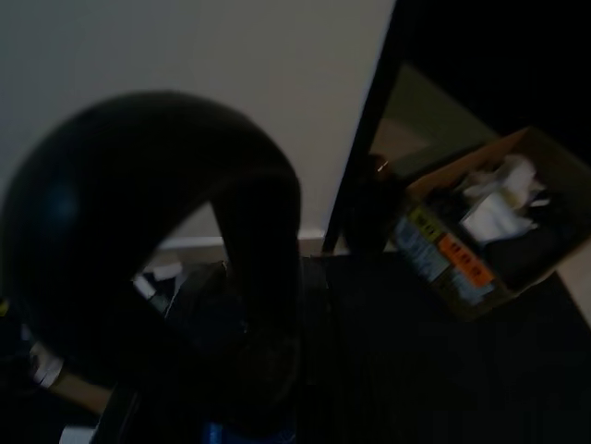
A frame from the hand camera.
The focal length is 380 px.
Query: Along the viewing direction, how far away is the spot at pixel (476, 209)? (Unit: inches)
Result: Roughly 29.0in
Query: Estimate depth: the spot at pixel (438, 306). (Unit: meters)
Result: Roughly 0.794m
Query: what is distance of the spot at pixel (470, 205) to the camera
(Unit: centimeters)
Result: Roughly 79.2cm
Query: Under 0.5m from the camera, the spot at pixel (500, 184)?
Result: No
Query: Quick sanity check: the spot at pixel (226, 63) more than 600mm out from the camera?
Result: No
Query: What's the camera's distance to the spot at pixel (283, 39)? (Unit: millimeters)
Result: Roughly 454mm
